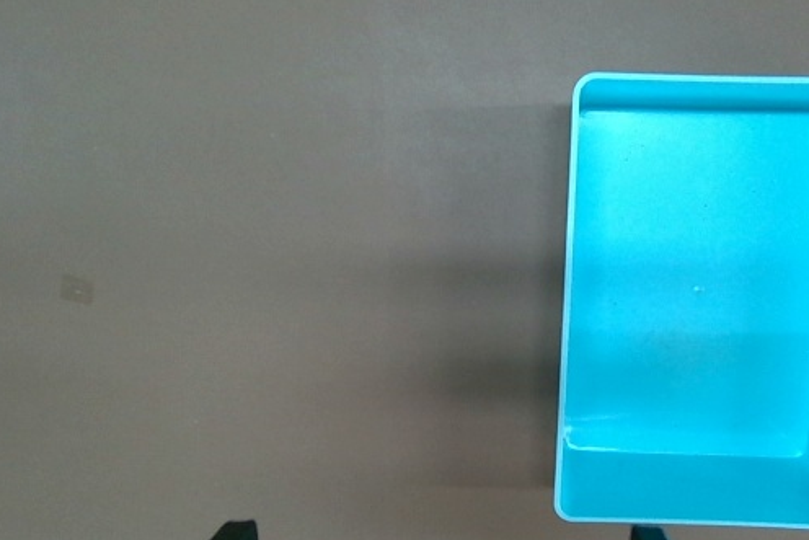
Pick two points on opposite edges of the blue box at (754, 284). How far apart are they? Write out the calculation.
Actual span ≈ 31.7 cm
Endpoints: (743, 524), (764, 76)
Apparent span = √((764 − 743)² + (524 − 76)²) = 448 px
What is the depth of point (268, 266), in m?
0.540
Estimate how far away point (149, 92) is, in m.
0.510
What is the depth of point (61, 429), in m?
0.585
